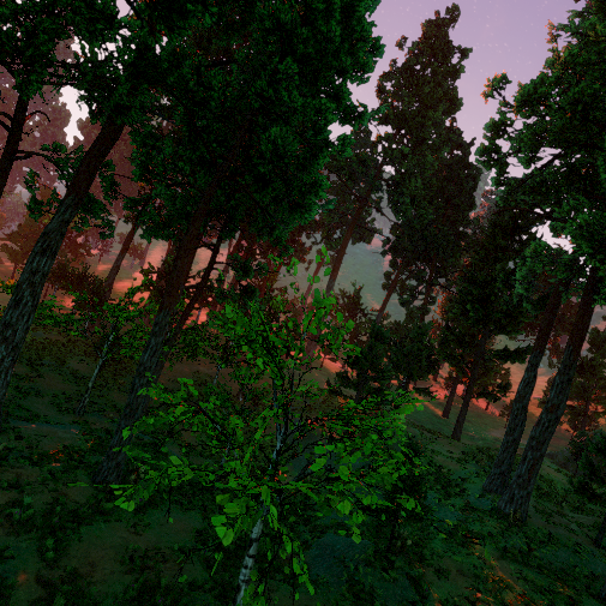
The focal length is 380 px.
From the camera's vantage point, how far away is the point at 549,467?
103 ft

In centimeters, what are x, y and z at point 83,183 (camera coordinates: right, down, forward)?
(-857, -473, 1479)

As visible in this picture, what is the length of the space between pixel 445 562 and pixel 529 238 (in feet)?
95.5

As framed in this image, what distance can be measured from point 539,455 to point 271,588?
12842 millimetres

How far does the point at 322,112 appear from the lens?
41.7 ft

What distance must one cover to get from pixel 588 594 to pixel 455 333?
22878mm

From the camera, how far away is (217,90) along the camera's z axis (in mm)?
13353

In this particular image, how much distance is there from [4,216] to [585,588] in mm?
84727

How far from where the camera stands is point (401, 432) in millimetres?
8727

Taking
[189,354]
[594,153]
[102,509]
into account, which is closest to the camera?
[102,509]

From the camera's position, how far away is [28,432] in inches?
607

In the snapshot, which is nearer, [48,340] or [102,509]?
[102,509]

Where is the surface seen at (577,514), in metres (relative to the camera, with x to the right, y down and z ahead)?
(15.65, 11.94, 22.44)

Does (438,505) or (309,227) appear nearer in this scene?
(438,505)

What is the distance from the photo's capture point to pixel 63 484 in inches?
474

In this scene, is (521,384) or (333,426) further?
(521,384)

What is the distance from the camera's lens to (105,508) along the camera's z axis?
1141 centimetres

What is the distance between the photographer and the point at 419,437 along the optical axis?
1150 inches

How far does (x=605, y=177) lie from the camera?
14.8 metres

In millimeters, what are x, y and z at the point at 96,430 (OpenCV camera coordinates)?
(-9751, 5950, 18434)

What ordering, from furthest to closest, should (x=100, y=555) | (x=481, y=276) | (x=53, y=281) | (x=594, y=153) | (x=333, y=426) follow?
(x=53, y=281), (x=481, y=276), (x=594, y=153), (x=100, y=555), (x=333, y=426)

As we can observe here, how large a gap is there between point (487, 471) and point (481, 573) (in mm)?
11264

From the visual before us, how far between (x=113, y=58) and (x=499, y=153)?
1807cm
